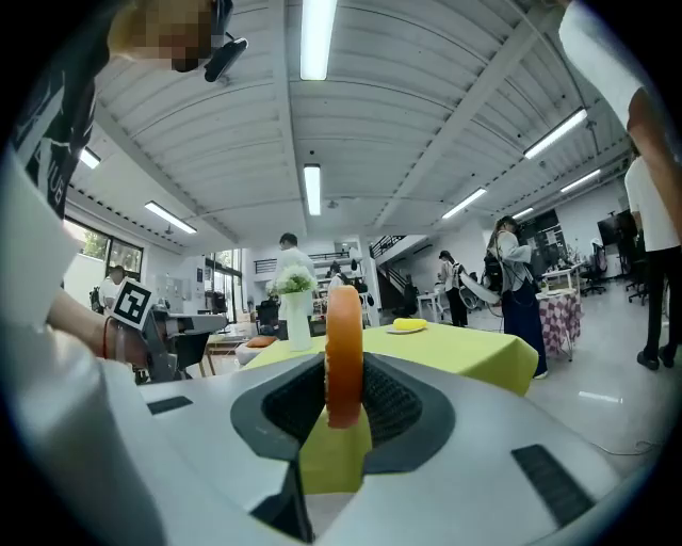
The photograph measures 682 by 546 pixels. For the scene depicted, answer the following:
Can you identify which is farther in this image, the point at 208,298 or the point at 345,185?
the point at 208,298

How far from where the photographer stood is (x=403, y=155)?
2001mm

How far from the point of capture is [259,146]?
1.54 meters

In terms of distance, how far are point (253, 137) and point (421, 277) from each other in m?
5.65

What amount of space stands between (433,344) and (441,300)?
3.29 meters

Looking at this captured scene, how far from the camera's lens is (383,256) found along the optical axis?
5.92 m

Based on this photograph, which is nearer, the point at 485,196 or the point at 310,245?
the point at 485,196

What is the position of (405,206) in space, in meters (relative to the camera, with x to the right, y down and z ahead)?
(1.408, -1.544, 3.401)

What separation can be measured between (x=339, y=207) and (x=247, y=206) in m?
1.83

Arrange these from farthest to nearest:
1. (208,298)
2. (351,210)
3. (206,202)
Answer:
(208,298), (351,210), (206,202)

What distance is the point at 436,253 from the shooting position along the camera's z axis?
4.83m

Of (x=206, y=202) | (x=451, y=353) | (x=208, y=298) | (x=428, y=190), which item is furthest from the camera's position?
(x=208, y=298)

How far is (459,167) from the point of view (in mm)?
2171

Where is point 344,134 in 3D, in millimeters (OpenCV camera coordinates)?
(9, -1722, 1634)

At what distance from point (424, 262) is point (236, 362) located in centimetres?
589.4

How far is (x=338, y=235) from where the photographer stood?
4.16 m

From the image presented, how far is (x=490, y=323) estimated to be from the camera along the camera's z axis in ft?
9.18

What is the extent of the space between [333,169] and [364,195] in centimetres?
96.0

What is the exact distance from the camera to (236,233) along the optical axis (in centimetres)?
348.3

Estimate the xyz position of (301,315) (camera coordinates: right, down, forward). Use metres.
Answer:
(-0.172, 0.166, 0.621)

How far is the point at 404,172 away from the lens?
2.37 metres

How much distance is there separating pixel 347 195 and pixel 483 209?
3.76 m

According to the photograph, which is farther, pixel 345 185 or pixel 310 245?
pixel 310 245
